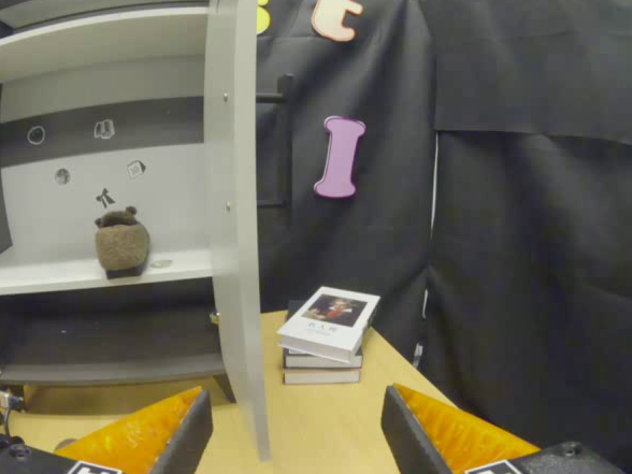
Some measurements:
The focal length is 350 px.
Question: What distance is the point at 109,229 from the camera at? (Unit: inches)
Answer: Close to 16.8 inches.

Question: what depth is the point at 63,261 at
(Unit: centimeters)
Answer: 50.2 centimeters or so.

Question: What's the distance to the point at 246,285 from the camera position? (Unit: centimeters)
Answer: About 26.2 centimeters.

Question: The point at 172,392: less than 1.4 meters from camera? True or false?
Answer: True.

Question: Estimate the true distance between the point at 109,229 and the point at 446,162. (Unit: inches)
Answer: Around 41.8 inches, point to point.

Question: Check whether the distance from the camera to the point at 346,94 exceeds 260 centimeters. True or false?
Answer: False.

